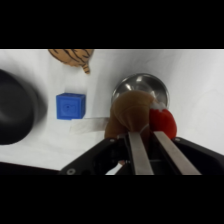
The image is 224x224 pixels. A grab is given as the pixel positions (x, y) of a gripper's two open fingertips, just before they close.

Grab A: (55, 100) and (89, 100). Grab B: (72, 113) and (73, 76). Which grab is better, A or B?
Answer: A

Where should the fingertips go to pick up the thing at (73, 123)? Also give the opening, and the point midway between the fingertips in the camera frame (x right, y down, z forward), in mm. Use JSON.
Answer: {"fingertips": [[66, 130], [92, 109]], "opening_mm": 82, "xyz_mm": [-78, 16, 283]}

